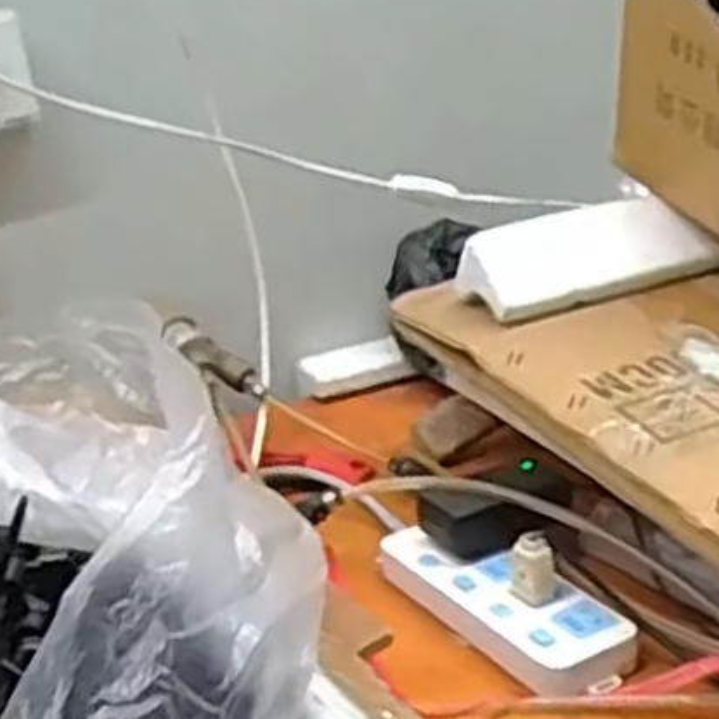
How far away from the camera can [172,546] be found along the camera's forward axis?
43.5cm

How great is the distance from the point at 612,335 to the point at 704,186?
0.453 feet

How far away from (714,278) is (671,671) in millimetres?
322

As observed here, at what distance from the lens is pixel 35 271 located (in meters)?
1.07

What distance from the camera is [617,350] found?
0.79 metres

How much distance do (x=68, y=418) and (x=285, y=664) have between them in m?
0.25

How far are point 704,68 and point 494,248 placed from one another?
0.610 feet

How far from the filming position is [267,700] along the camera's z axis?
17.38 inches

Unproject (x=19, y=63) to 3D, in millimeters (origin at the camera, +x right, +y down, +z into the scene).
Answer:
(-273, -233, 1016)

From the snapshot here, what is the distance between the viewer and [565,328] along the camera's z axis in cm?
83.9

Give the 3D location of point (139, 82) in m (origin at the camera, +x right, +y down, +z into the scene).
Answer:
(-0.186, -0.230, 1.065)

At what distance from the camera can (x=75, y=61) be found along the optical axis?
1.04m

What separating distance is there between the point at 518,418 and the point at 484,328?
3.99 inches

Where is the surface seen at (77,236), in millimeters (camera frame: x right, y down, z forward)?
(-244, -103, 1066)

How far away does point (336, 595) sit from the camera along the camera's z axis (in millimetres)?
610

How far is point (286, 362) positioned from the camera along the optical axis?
1196mm

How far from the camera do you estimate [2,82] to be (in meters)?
1.01
